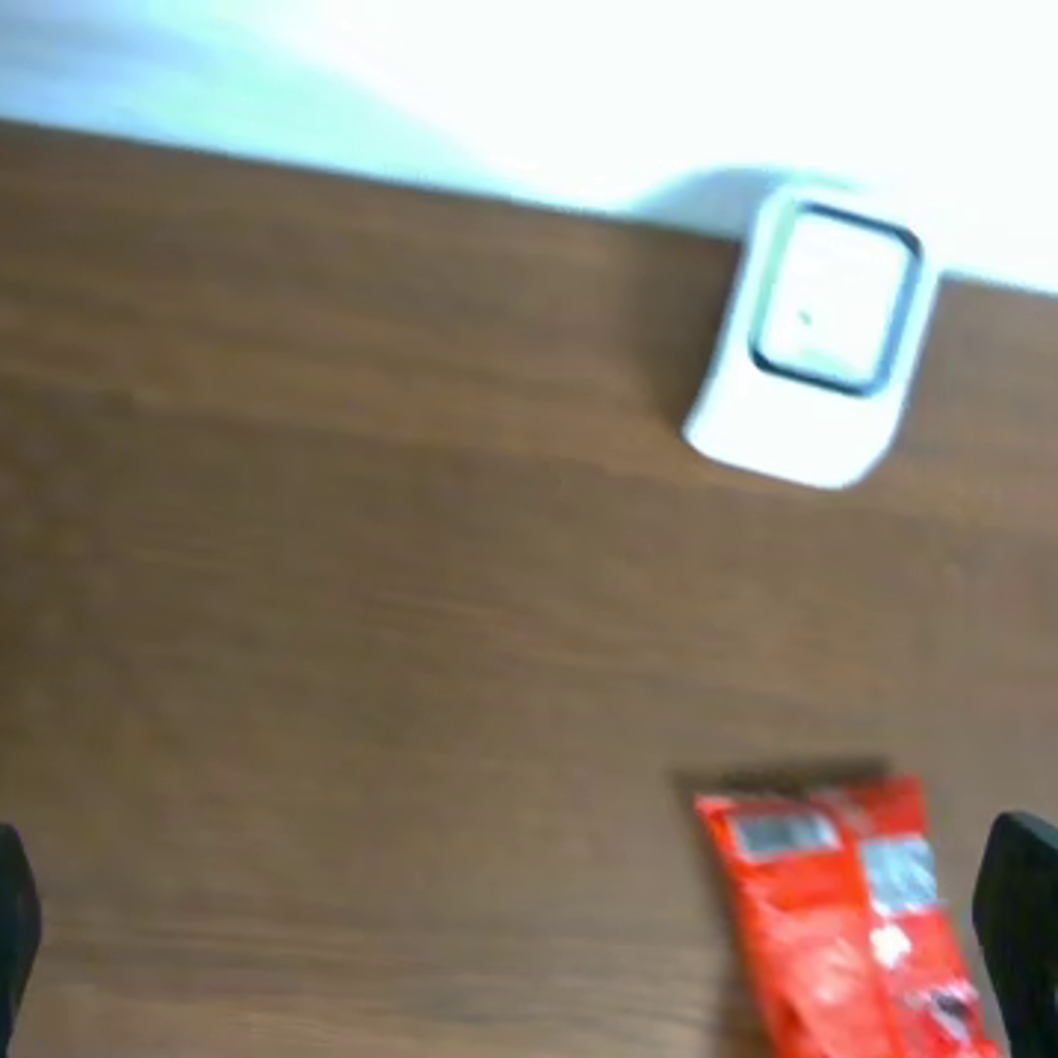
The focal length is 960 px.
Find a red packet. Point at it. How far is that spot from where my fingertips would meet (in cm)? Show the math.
Where the fingertips would meet: pixel (504, 873), depth ≈ 9.5 cm
Red packet: pixel (849, 944), depth ≈ 41.9 cm
Ahead = object depth − fingertip depth = 41.9 − 9.5 = 32.4 cm
Right of the fingertips ≈ 14.8 cm
Down from the fingertips ≈ 14.7 cm
Total distance = √(ahead² + right² + down²) = √(32.4² + 14.8² + 14.7²) = 38.5 cm
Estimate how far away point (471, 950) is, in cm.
44.2
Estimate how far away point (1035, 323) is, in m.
0.55
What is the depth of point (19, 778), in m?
0.44
